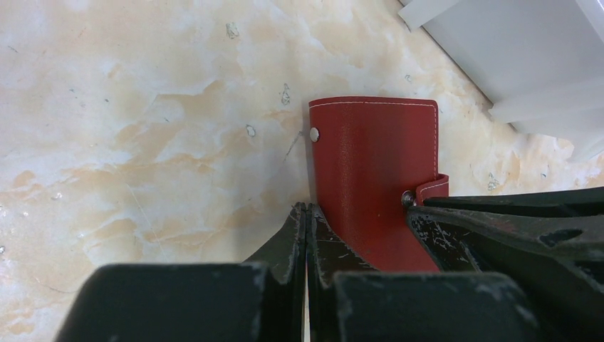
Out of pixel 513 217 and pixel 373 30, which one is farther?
pixel 373 30

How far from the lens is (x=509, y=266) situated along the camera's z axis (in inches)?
3.71

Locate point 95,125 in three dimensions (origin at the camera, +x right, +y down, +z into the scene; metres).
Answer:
(-0.084, -0.018, 0.121)

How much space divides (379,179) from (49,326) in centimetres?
14.8

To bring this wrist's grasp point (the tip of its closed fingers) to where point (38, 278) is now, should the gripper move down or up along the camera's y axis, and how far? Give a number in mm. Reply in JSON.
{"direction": "down", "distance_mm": 21}

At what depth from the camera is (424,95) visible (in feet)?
0.616

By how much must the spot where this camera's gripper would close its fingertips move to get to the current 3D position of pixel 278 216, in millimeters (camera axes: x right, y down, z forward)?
(-14, 3, 1)

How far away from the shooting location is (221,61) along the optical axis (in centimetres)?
14.1

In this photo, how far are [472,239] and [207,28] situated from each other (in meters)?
0.140

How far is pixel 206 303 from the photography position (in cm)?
3.2

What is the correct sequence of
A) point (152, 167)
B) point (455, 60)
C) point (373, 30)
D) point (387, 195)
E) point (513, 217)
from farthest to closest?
1. point (455, 60)
2. point (373, 30)
3. point (387, 195)
4. point (152, 167)
5. point (513, 217)

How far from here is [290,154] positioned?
0.503 ft

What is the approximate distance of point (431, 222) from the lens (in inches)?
5.18

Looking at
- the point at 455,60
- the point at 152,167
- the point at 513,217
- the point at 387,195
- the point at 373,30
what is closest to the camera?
the point at 513,217

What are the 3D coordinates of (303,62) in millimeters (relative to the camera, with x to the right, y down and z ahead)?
(-2, -56, 157)

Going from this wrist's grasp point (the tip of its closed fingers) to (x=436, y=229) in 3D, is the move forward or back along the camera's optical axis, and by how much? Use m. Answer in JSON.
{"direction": "back", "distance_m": 0.021}

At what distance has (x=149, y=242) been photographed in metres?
0.128

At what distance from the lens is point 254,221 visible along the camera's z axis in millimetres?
146

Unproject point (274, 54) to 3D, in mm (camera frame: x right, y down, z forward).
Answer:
(-16, -57, 151)

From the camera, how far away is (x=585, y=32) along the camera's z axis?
0.437 ft

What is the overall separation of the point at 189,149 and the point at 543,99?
195 mm

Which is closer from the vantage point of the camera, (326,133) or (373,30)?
(326,133)

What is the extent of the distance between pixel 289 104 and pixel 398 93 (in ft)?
0.225

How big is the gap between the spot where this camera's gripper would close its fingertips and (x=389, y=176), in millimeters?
45

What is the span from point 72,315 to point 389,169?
0.140 m

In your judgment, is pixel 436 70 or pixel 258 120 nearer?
pixel 258 120

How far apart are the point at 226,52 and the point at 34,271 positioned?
0.116 m
